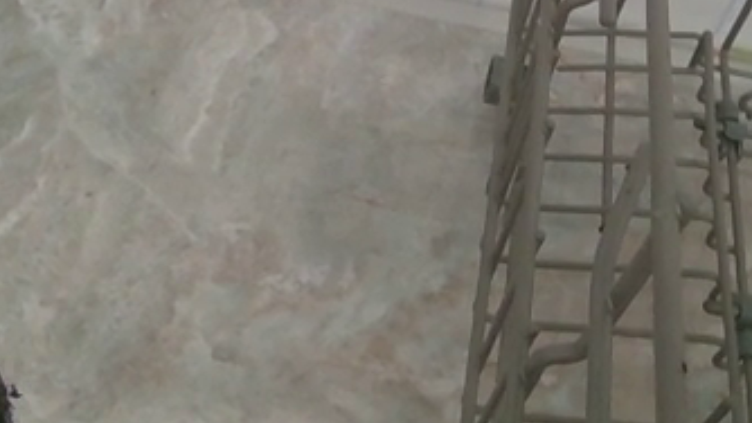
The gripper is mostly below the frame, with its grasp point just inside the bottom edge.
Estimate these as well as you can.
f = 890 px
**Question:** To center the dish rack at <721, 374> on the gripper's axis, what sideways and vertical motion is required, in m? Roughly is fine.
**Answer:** Right by 0.13 m, then down by 0.21 m

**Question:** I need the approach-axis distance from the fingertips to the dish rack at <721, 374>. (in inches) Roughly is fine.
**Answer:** About 9 in

